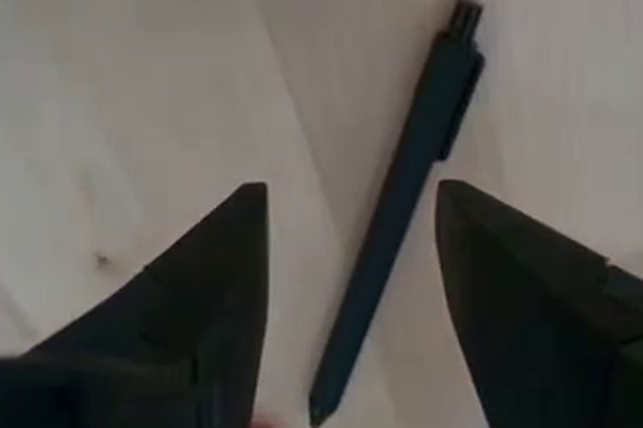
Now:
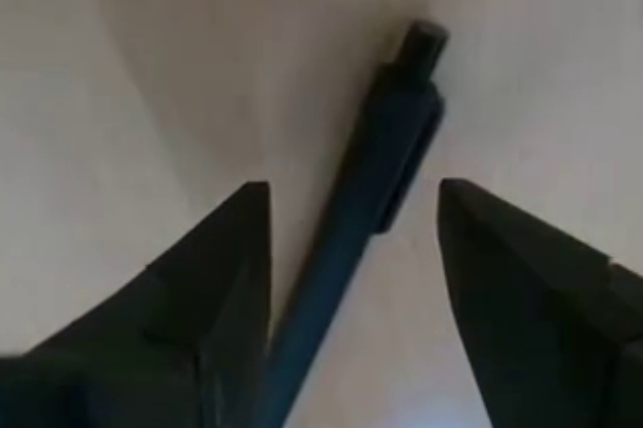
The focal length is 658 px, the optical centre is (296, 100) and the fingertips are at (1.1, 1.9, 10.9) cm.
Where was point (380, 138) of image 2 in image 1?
[435, 84]
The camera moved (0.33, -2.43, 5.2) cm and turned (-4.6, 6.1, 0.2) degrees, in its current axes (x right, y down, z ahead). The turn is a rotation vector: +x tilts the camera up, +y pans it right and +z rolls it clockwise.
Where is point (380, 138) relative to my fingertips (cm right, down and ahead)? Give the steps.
Same point in image 1: (435, 84)
Lens distortion: small
Corrected for the turn = (435, 84) rotated by (4.6, -6.1, -0.2) degrees = (364, 31)
Parallax in y = 31 - 138 = -107 px
Pixels from centre = 31 - 100 = -69 px
Depth = (focal length × move down - pixels from centre × move ahead) / parallax = (658 × (-2.43) - (-69) × 5.2) / (-107) = (-1598.94 - (-358.8)) / (-107) = -1240.14 / (-107) = 11.6 cm
Right of the camera = (x - centre x) × depth / focal length = (380 - 296) × 11.6 / 658 = 1.5 cm
Down from the camera = (y - centre y) × depth / focal length = (138 - 100) × 11.6 / 658 = 0.7 cm
From the fingertips = (right, down, depth) - fingertips = (1.5, 0.7, 11.6) - (1.1, 1.9, 10.9) = (0.4, -1.2, 0.7) cm
Is that point where the fingertips would close? maybe
